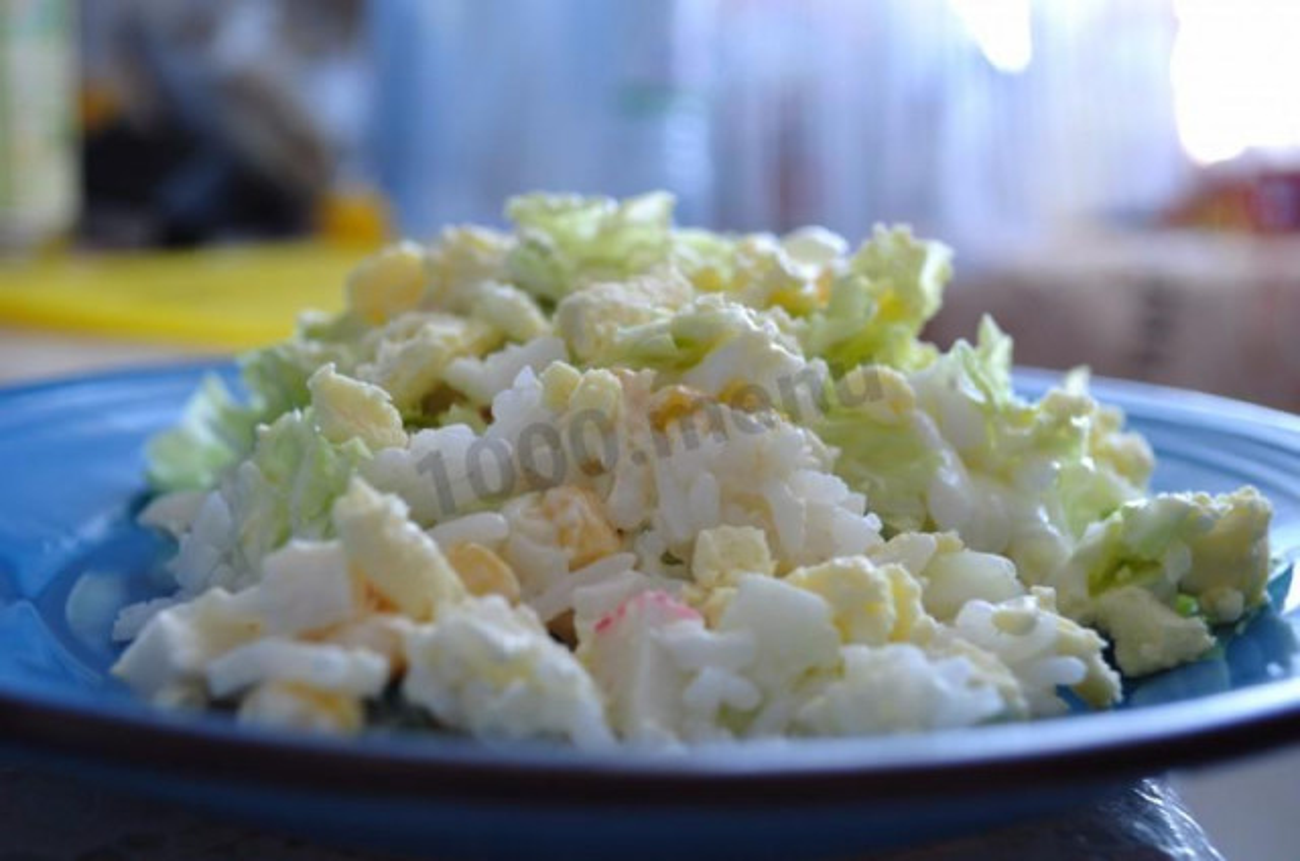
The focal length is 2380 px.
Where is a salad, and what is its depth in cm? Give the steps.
Location: (667, 502)
Opposite edges: (155, 486), (1268, 518)
Size in pixels = sqrt((1268 - 155)**2 + (518 - 486)**2) = 1113 px
Physical size ~ 13.5 cm
Distance = focal length * physical size / size in pixels = 2380 * 13.5 / 1113 = 28.9 cm
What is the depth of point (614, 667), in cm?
25.9
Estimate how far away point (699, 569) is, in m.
0.276
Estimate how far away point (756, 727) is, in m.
0.256
